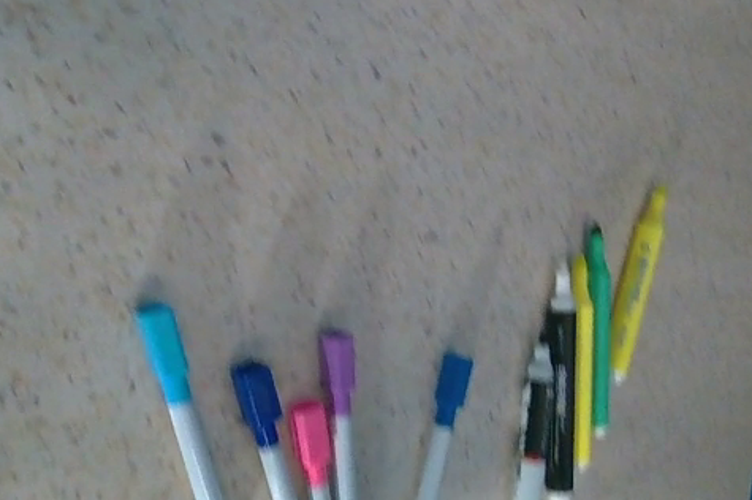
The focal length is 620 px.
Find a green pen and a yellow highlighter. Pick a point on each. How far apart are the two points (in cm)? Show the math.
Green pen: at (597, 339), depth: about 34.8 cm
Yellow highlighter: at (638, 276), depth: about 36.7 cm
Offset in the image plane: about 5.0 cm
Depth offset = 36.7 - 34.8 = 1.9 cm
Straight-line distance = sqrt(offset in the image plane^2 + depth offset^2) = sqrt(5.0^2 + 1.9^2) = 5.3 cm
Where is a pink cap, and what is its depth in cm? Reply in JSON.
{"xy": [311, 437], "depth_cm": 24.8}
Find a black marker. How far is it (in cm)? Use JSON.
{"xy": [564, 404], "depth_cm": 33.7}
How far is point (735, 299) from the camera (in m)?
0.47
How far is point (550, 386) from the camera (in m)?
0.33
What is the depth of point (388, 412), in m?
0.28
